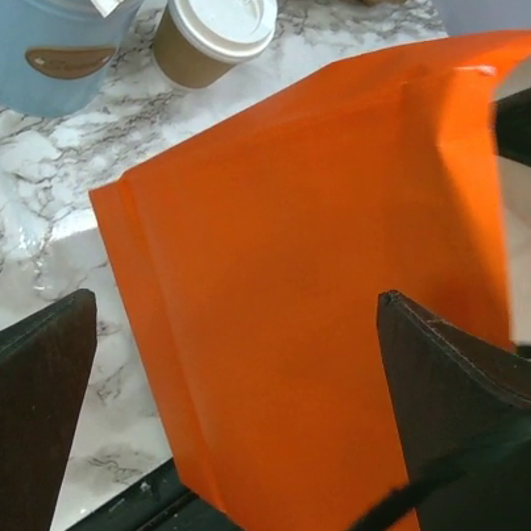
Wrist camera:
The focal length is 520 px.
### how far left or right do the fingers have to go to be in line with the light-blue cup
left: 5in

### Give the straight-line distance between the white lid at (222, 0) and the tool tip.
about 12in

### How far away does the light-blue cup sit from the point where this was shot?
about 12in

